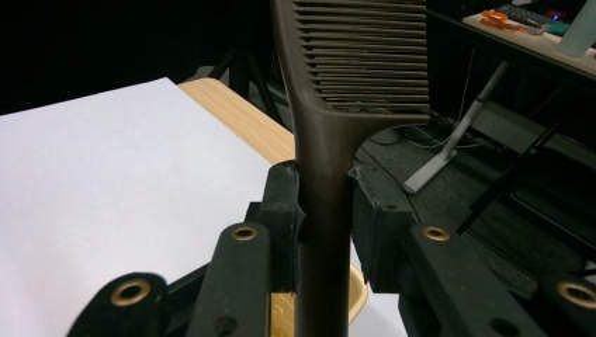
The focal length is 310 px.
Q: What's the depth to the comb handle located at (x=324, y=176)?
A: Looks like 0.083 m.
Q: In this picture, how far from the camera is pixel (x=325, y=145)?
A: It's 0.082 m away.
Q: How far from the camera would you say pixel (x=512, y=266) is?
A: 1.167 m.
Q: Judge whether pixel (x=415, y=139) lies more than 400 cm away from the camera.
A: no
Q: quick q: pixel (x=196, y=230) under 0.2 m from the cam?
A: no
